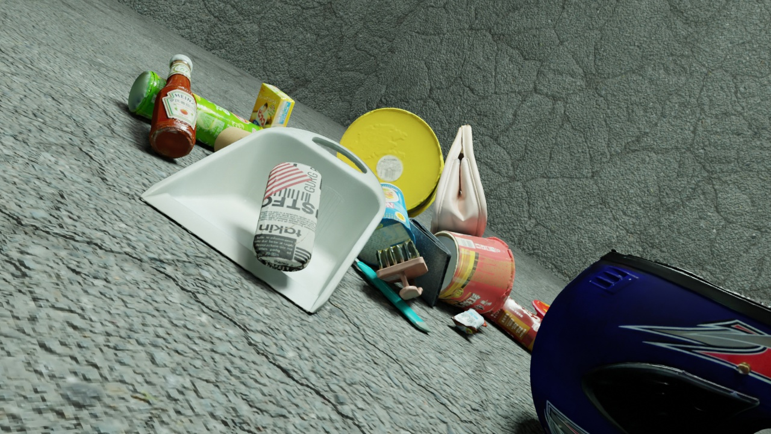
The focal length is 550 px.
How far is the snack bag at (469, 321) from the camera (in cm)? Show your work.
Edge pixels: (457, 328), (482, 316)
True span across the line of sight: about 4.2 cm
Span in pixels = sqrt((482 - 457)^2 + (328 - 316)^2) = 28 px
Distance = focal length * true span / span in pixels = 550 * 4.2 / 28 = 82.5 cm
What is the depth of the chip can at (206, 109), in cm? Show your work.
Edge pixels: (140, 73), (253, 132)
True span across the line of sight: about 21.0 cm
Span in pixels = sqrt((253 - 140)^2 + (132 - 73)^2) = 127 px
Distance = focal length * true span / span in pixels = 550 * 21.0 / 127 = 90.9 cm
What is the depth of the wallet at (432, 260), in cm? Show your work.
Edge pixels: (422, 225), (429, 305)
True span across the line of sight: about 12.7 cm
Span in pixels = sqrt((429 - 422)^2 + (305 - 225)^2) = 80 px
Distance = focal length * true span / span in pixels = 550 * 12.7 / 80 = 87.3 cm
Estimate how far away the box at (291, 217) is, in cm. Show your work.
Edge pixels: (298, 163), (278, 270)
True span across the line of sight: about 11.9 cm
Span in pixels = sqrt((298 - 278)^2 + (270 - 163)^2) = 109 px
Distance = focal length * true span / span in pixels = 550 * 11.9 / 109 = 60.0 cm
